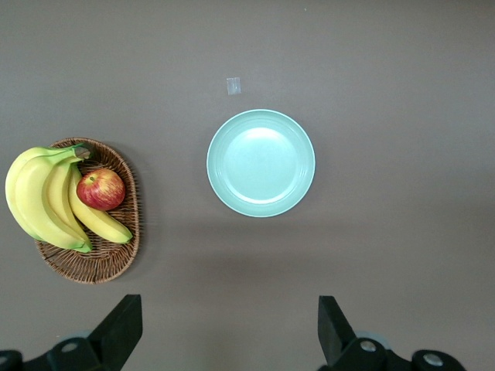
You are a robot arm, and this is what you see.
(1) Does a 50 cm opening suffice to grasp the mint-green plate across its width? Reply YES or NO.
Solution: YES
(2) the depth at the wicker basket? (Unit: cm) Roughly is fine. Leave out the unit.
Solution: 59
